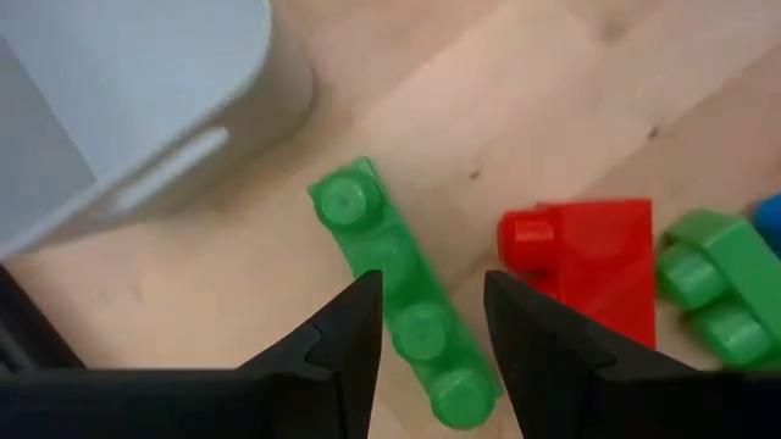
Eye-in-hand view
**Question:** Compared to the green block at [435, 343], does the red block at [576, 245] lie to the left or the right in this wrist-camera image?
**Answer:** Right

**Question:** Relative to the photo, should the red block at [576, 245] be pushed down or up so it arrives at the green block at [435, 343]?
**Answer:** Down

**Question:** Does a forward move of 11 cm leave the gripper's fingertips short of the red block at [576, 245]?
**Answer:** No

